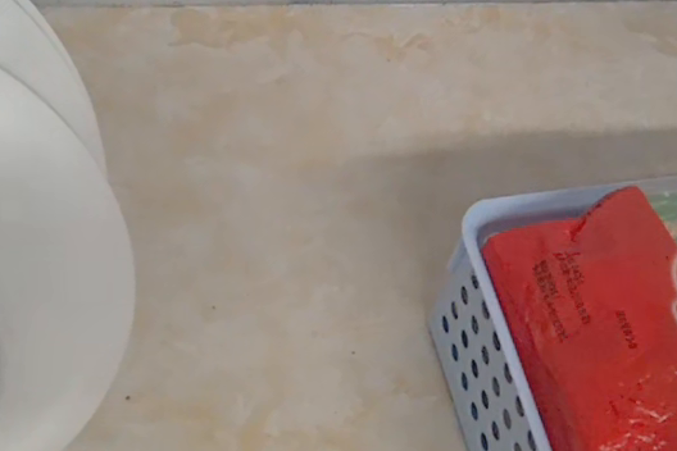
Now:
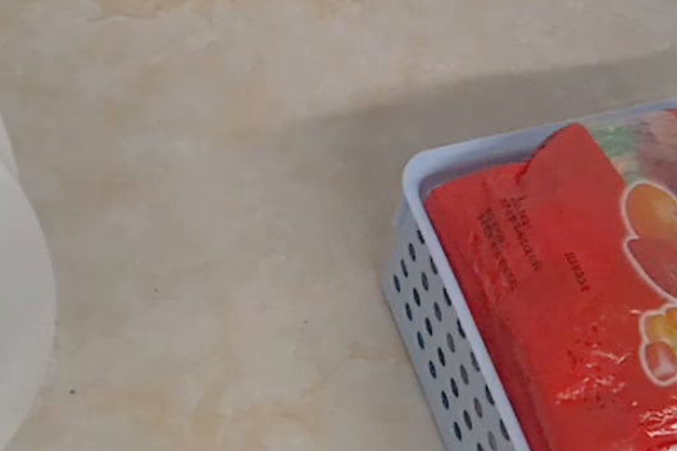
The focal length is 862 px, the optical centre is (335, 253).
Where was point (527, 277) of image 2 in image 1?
[578, 330]
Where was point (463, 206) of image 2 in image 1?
[518, 256]
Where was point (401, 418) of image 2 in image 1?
out of view
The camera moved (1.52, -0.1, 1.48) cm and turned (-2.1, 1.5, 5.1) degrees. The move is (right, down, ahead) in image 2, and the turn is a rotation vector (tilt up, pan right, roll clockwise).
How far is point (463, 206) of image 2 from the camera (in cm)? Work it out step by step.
Match in image 1: (518, 256)
Lens distortion: small
Corrected for the turn = (518, 256) rotated by (2.1, -1.5, -5.1) degrees = (493, 209)
Disparity in x = 493 - 463 = 30 px
Pixels from centre = 493 - 335 = 158 px
Depth = (focal length * move right - pixels from centre * move ahead) / disparity = (862 * 1.52 - 158 * 1.48) / 30 = (1310.24 - 233.84) / 30 = 1076.4 / 30 = 35.9 cm
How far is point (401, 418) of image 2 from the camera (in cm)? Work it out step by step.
Match in image 1: out of view, so can't triangulate
Depth ≈ 41.0 cm
